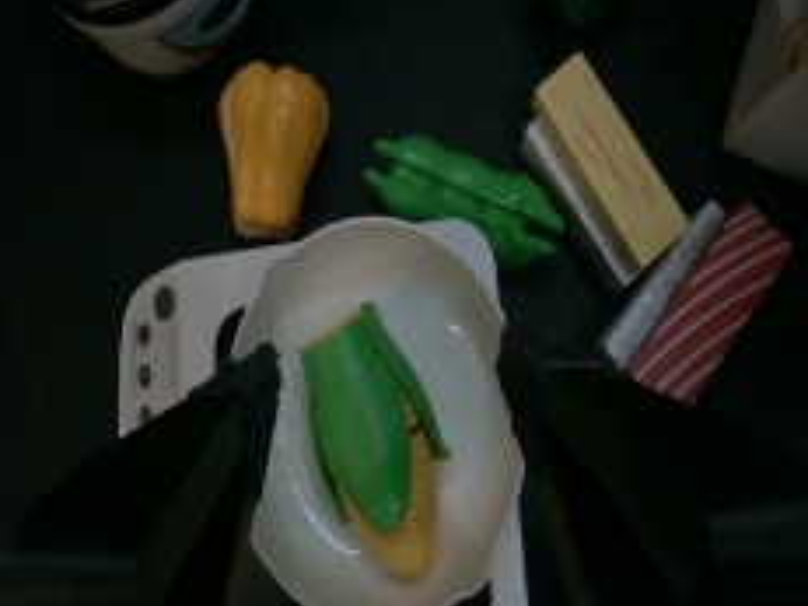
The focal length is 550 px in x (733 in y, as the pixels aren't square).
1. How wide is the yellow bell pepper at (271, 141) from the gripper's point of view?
44 millimetres.
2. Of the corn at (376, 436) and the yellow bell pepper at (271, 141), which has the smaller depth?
The corn.
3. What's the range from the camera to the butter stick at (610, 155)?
241 millimetres.
